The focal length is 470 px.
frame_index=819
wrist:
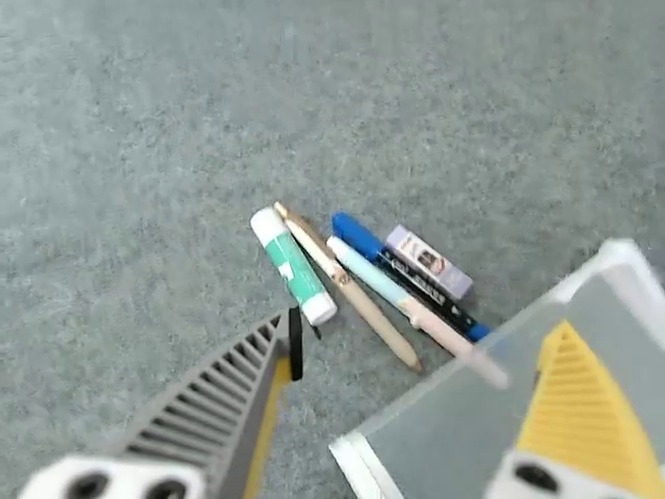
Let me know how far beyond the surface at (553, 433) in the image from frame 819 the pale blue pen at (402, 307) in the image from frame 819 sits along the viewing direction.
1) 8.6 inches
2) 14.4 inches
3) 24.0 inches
1)
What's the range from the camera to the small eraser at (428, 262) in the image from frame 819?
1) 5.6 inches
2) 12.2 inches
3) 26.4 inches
2)
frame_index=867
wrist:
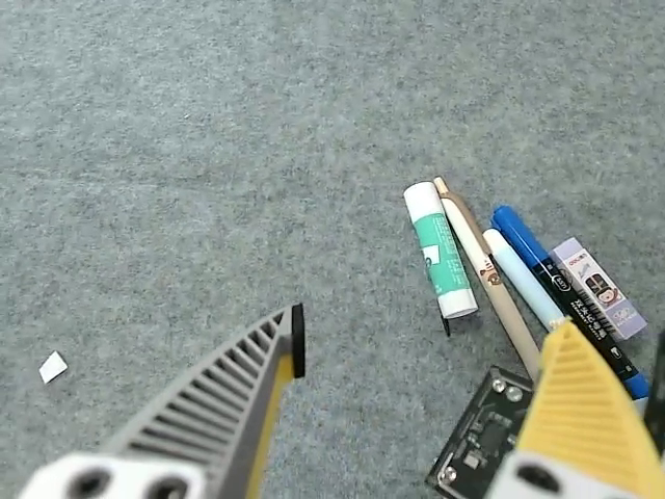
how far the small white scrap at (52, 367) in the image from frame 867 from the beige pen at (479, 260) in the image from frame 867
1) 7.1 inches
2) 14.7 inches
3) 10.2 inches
3)
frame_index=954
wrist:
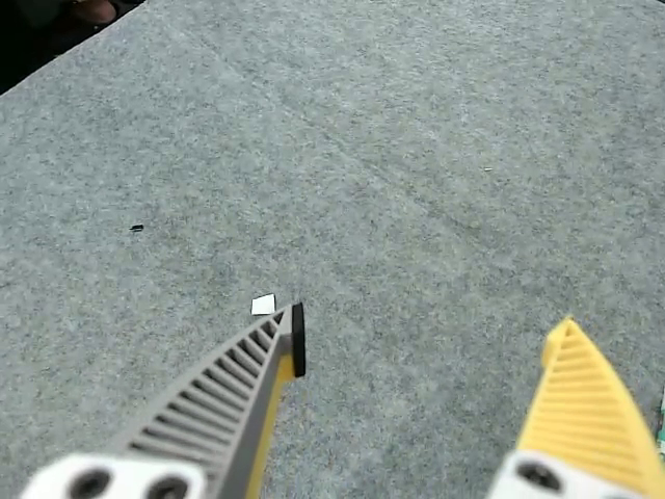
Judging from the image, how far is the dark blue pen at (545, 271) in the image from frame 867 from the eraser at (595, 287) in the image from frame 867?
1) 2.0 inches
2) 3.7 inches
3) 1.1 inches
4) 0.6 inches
3)
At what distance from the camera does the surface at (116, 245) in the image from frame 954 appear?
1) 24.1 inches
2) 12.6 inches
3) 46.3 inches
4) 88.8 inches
2)
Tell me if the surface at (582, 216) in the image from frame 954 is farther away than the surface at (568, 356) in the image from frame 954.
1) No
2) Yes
2)
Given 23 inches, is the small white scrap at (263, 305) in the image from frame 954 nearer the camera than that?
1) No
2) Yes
2)
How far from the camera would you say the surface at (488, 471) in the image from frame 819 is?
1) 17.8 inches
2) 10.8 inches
2)
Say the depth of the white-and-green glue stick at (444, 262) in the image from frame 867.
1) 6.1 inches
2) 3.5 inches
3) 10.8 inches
3)
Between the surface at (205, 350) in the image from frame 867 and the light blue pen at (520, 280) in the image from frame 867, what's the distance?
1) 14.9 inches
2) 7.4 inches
2)
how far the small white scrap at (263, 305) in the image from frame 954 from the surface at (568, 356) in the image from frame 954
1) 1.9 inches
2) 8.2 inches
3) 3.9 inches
2)
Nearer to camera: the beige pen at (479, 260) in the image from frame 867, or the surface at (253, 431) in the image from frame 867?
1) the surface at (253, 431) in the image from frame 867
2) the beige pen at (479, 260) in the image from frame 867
1)
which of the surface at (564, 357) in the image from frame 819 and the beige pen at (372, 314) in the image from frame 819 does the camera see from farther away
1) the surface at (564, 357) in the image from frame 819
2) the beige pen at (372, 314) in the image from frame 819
2)
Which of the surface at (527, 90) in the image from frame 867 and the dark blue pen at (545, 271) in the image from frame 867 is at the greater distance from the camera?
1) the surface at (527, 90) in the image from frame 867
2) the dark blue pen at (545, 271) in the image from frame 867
1)
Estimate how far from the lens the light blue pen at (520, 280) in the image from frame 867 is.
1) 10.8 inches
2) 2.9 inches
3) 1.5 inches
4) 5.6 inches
1)
